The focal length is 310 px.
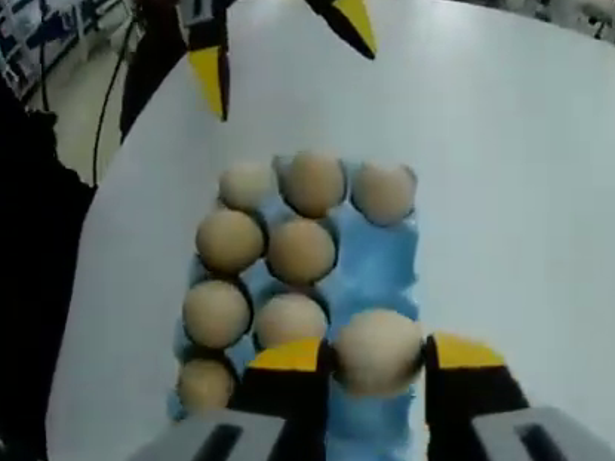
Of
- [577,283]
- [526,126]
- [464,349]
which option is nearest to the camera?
[464,349]

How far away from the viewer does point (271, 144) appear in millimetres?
281

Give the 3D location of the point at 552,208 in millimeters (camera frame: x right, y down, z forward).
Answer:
(206, -13, 206)

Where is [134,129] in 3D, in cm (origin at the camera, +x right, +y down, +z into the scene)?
(-22.5, -11.4, 33.6)

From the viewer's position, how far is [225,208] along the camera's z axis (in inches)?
8.52

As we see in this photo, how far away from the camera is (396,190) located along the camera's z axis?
186 mm

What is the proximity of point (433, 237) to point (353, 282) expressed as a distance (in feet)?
0.258

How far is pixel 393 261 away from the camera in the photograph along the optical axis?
188 millimetres

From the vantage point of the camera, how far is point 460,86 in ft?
0.935

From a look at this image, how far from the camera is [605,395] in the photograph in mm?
128

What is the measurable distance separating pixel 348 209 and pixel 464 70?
0.832ft

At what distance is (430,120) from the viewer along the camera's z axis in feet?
0.878

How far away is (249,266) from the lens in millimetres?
190

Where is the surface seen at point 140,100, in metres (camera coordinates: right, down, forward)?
(-0.524, -0.358, 0.782)

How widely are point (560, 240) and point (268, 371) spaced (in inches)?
9.49

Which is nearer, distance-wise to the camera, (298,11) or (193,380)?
(193,380)

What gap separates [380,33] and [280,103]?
187mm

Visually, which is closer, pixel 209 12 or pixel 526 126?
pixel 209 12

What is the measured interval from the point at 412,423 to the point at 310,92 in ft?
1.018

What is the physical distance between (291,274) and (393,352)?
0.086 m

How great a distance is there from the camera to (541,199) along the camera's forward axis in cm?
21.1

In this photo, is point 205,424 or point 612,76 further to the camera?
point 612,76

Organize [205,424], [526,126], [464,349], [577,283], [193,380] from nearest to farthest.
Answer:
[205,424] < [464,349] < [193,380] < [577,283] < [526,126]
